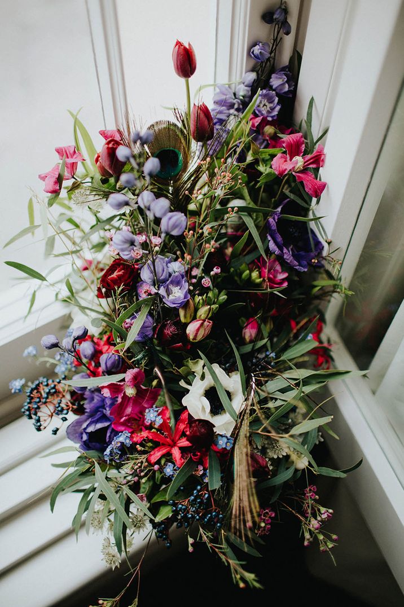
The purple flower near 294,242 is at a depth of 66 cm.
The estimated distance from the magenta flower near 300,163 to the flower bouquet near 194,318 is 20 cm.
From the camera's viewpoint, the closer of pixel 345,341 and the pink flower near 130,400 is the pink flower near 130,400.
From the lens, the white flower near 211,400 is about 59 cm away.
